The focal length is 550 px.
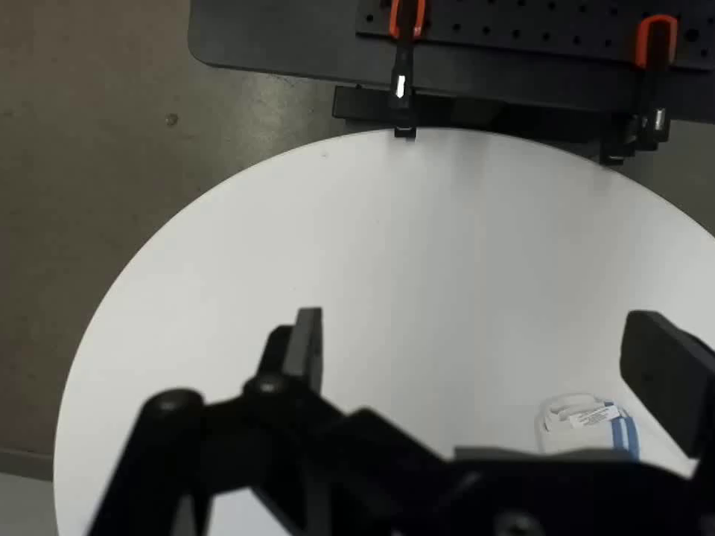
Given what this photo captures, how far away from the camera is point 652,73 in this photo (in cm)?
42.1

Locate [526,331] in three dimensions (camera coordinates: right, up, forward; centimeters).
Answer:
(18.5, -7.0, 59.4)

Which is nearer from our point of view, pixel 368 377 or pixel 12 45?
pixel 368 377

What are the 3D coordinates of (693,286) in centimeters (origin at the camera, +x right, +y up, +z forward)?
(34.9, -1.9, 56.2)

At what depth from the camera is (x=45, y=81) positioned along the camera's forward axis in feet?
4.984

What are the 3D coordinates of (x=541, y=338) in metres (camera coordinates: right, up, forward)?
(0.201, -0.077, 0.593)

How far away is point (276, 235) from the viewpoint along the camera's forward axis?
0.625 meters

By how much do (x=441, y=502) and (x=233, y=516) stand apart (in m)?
0.686

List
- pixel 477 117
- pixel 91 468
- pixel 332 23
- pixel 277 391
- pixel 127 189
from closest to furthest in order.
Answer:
pixel 277 391, pixel 332 23, pixel 477 117, pixel 91 468, pixel 127 189

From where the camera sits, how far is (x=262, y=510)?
0.677m

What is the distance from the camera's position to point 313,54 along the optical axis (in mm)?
479

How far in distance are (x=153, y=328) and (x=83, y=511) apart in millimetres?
279

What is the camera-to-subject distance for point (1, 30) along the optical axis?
1.527 m

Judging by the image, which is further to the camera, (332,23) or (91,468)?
(91,468)

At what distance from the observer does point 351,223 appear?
23.96 inches

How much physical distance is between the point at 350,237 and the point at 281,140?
0.893 metres

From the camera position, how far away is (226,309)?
65.0cm

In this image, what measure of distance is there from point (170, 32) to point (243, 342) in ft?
3.672

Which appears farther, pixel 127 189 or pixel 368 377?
pixel 127 189

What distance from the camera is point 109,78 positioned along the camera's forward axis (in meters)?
1.488

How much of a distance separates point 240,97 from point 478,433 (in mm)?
1125

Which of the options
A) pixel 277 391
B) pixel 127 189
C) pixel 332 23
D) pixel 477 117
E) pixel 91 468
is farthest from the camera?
pixel 127 189

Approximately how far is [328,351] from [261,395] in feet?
1.731
